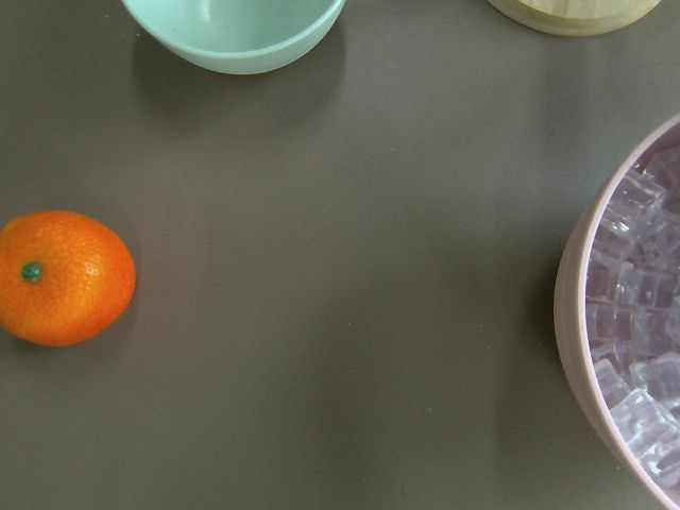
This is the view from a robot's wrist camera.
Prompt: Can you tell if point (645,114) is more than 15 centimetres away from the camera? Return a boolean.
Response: true

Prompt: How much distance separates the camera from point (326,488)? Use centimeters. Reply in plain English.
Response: Close to 28.0 centimetres.

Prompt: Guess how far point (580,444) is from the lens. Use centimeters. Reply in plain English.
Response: Close to 28.2 centimetres.

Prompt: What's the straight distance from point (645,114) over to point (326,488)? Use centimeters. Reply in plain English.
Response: ~30.1 centimetres

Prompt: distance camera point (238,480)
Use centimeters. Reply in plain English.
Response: Close to 28.1 centimetres.

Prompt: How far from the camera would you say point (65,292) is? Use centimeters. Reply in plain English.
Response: About 24.4 centimetres from the camera.

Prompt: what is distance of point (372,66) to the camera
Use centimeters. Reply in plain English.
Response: Roughly 31.6 centimetres.

